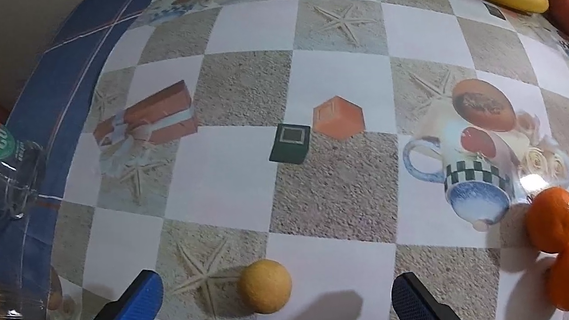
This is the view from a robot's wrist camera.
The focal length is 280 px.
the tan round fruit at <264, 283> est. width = 1.0 inches
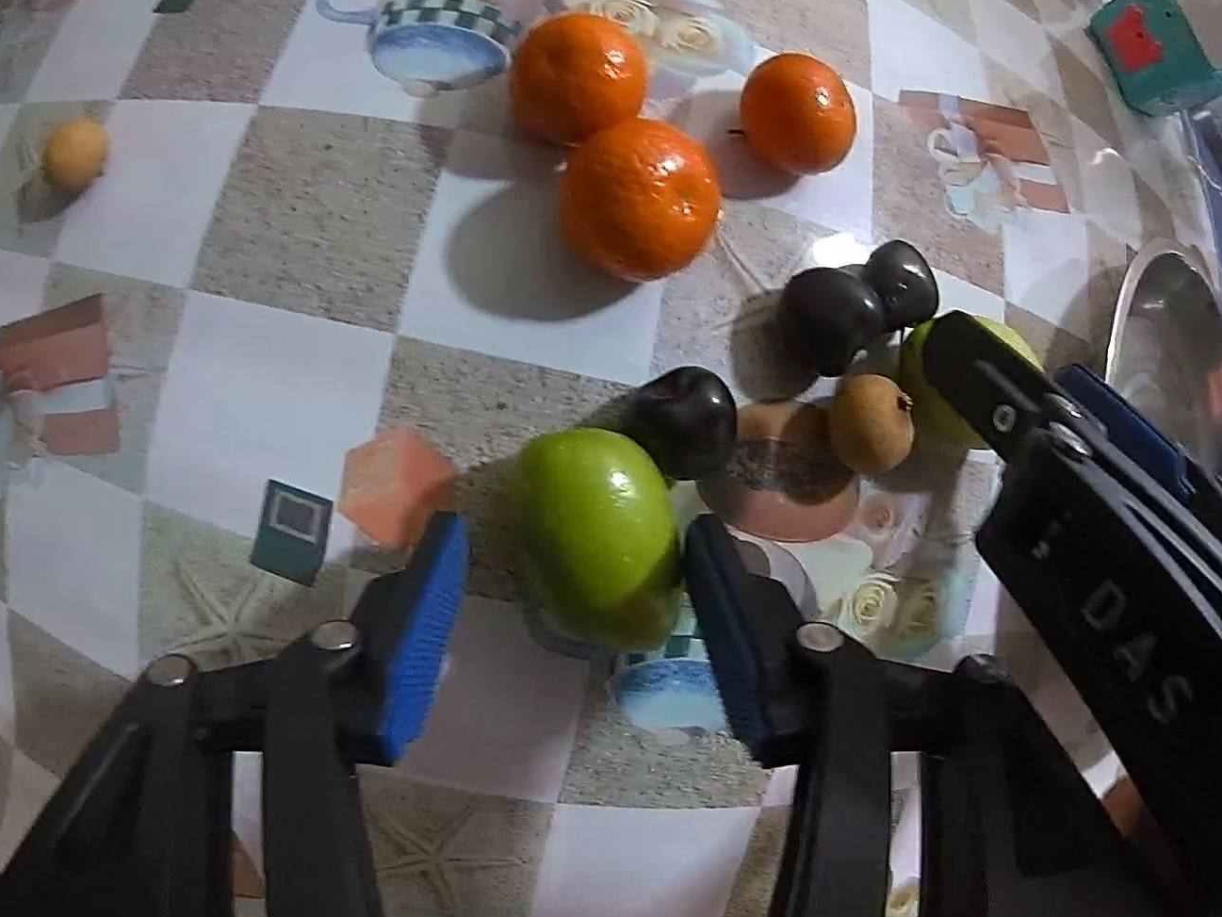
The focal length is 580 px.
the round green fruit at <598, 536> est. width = 1.3 inches
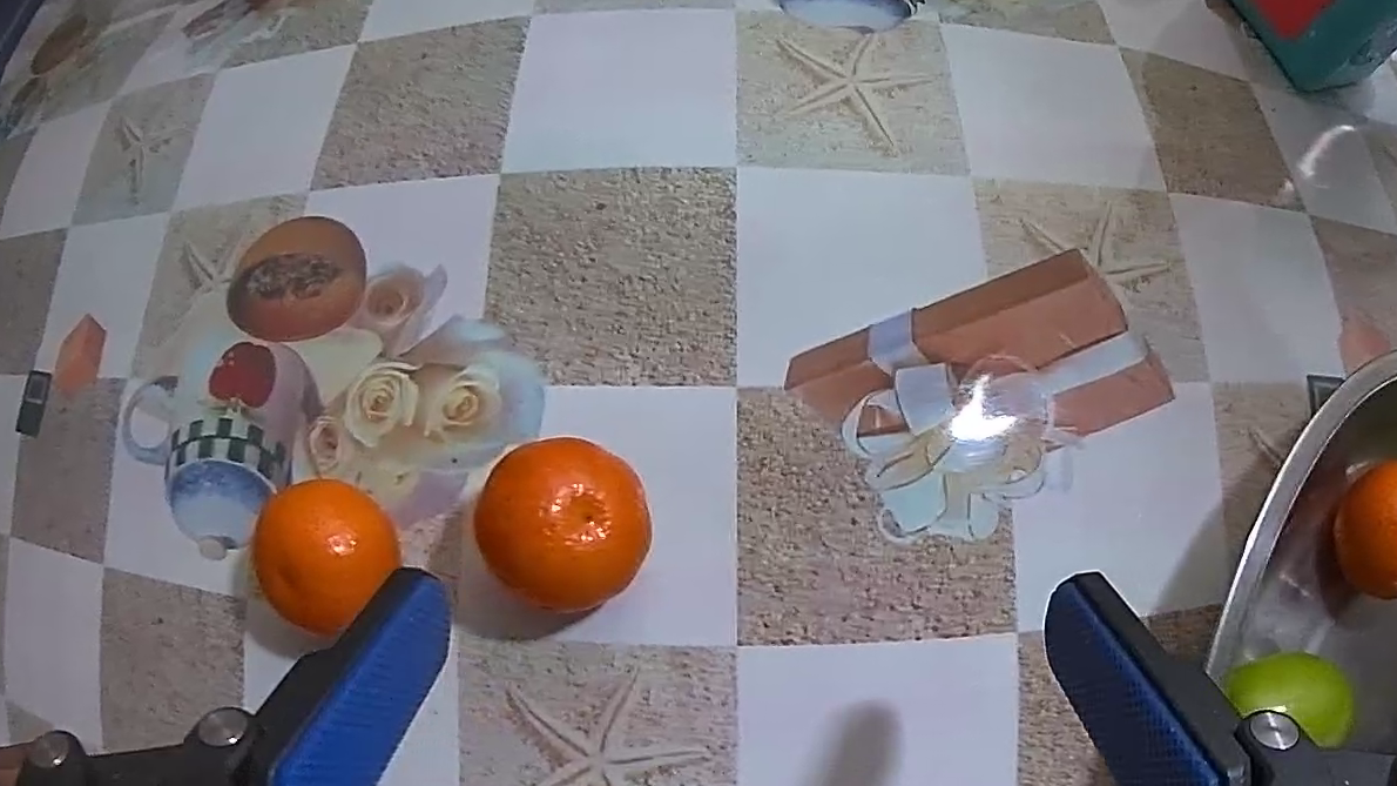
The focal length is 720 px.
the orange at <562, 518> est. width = 1.4 inches
